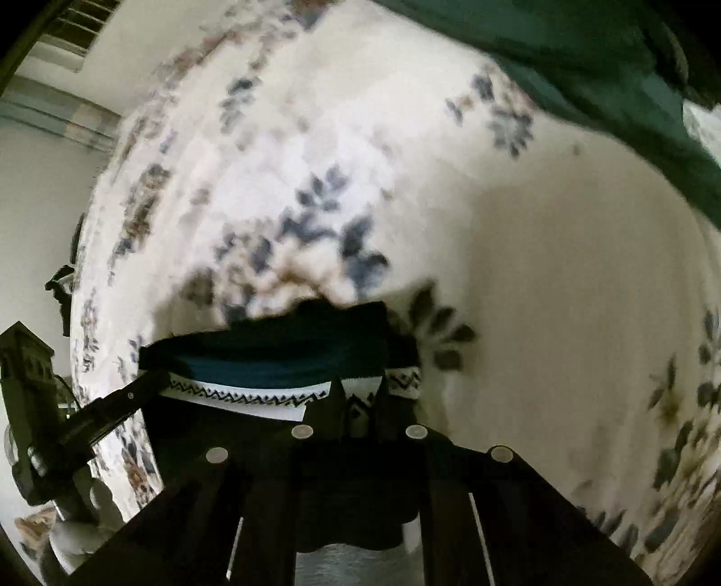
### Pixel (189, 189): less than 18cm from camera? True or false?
False

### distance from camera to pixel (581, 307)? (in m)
0.128m

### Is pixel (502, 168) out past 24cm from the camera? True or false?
False

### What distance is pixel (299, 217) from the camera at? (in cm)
20.2cm

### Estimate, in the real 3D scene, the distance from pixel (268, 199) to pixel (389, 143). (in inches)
4.3in

